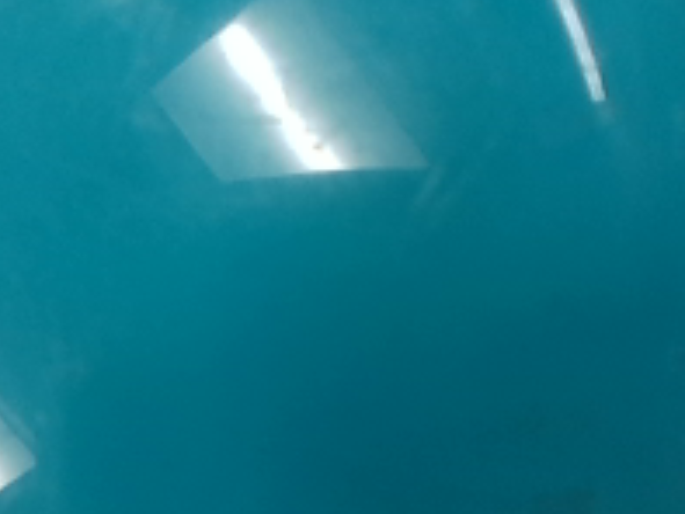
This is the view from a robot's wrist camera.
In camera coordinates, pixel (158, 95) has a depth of 0.076 meters.
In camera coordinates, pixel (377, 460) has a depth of 0.074 meters.
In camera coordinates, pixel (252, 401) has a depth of 0.077 meters.
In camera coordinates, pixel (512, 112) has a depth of 0.068 meters.
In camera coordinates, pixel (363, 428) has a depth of 0.074 meters.
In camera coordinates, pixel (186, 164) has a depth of 0.076 meters.
